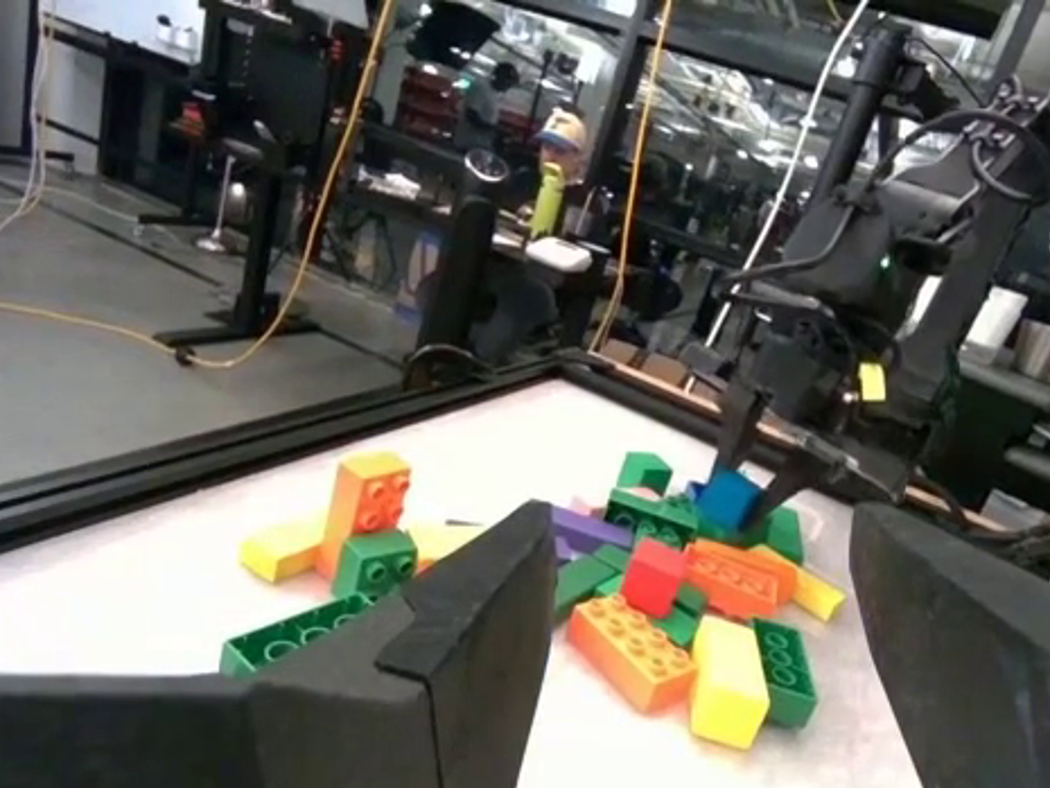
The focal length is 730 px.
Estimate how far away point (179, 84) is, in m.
3.431
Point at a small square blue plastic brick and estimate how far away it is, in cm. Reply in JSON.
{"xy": [730, 495], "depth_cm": 52.2}
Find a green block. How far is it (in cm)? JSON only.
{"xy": [780, 642], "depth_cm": 41.5}
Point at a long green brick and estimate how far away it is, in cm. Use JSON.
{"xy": [588, 572], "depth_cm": 43.4}
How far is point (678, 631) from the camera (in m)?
0.404
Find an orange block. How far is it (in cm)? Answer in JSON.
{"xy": [613, 635], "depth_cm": 37.8}
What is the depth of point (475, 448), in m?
0.582
